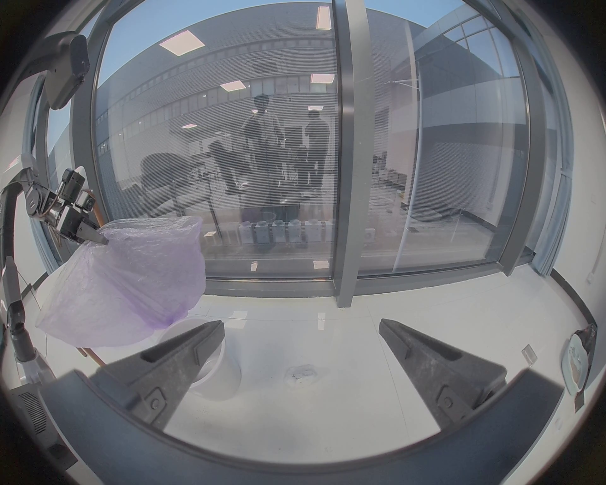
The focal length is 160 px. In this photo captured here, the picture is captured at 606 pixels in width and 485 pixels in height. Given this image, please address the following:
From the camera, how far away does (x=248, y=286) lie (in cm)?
81.1

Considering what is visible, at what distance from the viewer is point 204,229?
76.2cm

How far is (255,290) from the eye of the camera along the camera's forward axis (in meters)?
0.81

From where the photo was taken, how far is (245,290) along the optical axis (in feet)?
2.67

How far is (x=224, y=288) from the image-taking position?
31.99 inches

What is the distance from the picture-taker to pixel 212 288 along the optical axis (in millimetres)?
815
